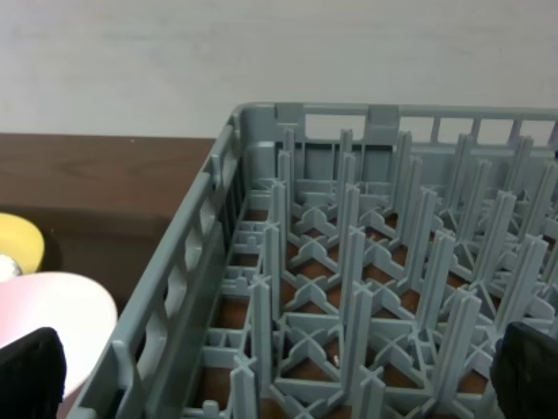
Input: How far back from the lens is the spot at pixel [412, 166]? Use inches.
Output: 15.9 in.
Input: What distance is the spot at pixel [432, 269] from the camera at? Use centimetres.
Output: The camera is 27.5 cm from the spot at pixel [432, 269].
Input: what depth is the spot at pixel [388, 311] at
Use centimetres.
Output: 32.8 cm, roughly.
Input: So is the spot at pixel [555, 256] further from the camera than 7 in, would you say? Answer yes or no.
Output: Yes
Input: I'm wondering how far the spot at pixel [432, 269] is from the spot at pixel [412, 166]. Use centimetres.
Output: 15.2 cm
